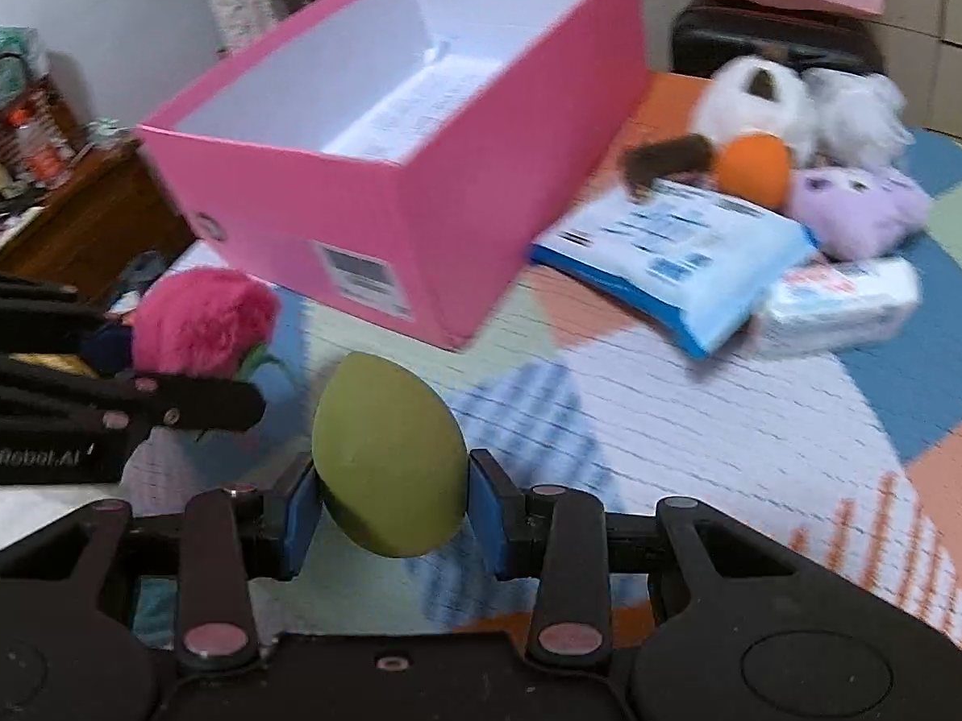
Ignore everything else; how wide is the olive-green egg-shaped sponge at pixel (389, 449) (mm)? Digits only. 35
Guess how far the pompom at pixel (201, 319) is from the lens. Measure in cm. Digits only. 19.3
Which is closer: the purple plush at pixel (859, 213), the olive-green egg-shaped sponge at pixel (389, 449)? olive-green egg-shaped sponge
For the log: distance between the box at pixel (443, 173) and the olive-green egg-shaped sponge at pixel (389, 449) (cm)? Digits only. 13.7
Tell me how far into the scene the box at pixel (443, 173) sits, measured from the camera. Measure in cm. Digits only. 23.1
